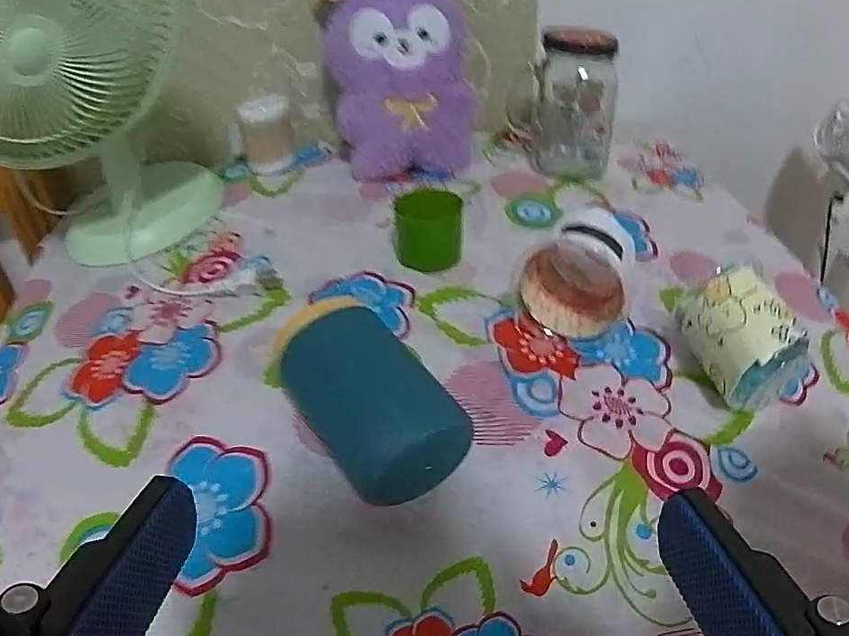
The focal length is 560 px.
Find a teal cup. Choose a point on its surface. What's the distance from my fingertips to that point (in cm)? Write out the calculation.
Where the fingertips would meet: at (421, 468), depth ≈ 13.1 cm
Teal cup: at (369, 403), depth ≈ 25.6 cm
Ahead = object depth − fingertip depth = 25.6 − 13.1 = 12.5 cm
Right of the fingertips ≈ -2.4 cm
Down from the fingertips ≈ 0.3 cm
Straight-line distance = √(ahead² + right² + down²) = √(12.5² + (-2.4)² + 0.3²) = 12.7 cm
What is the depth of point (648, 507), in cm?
25.9
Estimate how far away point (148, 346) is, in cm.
36.2
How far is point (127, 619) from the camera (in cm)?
7.5
